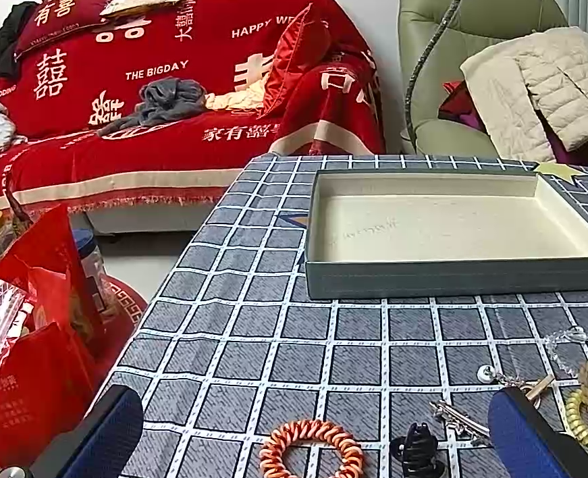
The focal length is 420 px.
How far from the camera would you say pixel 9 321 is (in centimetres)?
31.1

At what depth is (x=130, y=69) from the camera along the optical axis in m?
1.691

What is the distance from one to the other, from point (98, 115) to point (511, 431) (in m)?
2.011

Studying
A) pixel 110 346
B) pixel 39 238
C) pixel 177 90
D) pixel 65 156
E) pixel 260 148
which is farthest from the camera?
pixel 177 90

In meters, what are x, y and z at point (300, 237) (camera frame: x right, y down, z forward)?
(0.006, -0.001, 0.427)

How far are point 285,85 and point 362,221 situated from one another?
920 mm

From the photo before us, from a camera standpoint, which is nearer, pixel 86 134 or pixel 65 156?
pixel 65 156

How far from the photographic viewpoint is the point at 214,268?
39.0cm

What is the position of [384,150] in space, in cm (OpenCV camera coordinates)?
(24.4, -24.3, 110.3)

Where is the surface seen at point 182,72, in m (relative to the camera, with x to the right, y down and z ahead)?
(-0.483, -0.722, 1.658)

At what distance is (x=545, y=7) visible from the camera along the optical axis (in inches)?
48.45

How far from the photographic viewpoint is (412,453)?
18.2cm

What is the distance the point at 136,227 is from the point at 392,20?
4.633ft

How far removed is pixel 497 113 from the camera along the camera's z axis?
0.852m

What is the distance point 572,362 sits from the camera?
24.1 cm

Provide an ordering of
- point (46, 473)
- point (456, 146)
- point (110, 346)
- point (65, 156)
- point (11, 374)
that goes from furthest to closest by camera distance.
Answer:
point (65, 156), point (456, 146), point (110, 346), point (11, 374), point (46, 473)

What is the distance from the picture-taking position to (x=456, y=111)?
109.6cm

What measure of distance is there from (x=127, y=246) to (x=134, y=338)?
1.386 metres

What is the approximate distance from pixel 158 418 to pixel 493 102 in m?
0.949

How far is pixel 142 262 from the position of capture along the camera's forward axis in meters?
1.461

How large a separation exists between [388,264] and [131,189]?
1.147 meters

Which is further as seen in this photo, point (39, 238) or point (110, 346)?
point (110, 346)

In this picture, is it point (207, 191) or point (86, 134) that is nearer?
point (207, 191)
